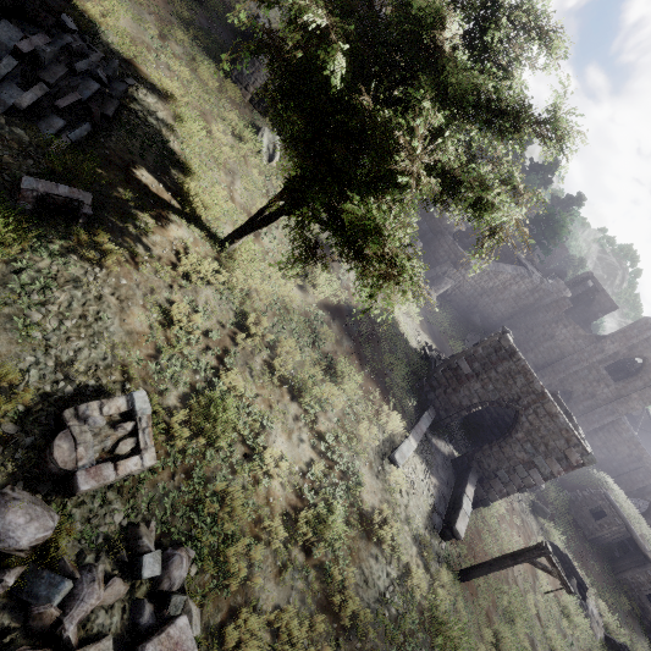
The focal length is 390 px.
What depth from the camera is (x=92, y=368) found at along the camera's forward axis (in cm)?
740

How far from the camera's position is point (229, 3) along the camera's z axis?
71.5 ft

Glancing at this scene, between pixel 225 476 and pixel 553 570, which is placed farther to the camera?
pixel 553 570

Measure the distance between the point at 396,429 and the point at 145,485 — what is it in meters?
9.02

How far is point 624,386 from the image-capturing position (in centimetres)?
3244

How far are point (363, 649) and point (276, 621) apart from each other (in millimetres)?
2569

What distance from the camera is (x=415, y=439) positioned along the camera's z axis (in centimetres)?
1489

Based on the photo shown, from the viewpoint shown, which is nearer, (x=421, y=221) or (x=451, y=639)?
(x=451, y=639)

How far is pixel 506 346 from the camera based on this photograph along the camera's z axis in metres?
17.1

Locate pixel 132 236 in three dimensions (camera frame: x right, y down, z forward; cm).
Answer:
(-471, -220, 942)

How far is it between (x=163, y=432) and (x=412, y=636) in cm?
835

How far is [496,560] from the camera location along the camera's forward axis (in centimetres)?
1400

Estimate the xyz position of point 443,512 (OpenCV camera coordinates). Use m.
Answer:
(4.47, 6.98, 15.25)

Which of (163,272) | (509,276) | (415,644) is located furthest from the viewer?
(509,276)

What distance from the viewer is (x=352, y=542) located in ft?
34.7

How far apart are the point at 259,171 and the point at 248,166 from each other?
2.62 ft

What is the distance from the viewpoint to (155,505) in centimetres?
742

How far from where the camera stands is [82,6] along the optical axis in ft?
39.2

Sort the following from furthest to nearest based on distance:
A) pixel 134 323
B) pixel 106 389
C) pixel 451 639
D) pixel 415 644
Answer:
pixel 451 639
pixel 415 644
pixel 134 323
pixel 106 389

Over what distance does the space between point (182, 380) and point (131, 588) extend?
12.5 feet

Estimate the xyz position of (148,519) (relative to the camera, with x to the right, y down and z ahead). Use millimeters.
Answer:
(-3146, 3420, 7209)

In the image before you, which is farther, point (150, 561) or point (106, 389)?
point (106, 389)

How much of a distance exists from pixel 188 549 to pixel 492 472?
47.7 ft
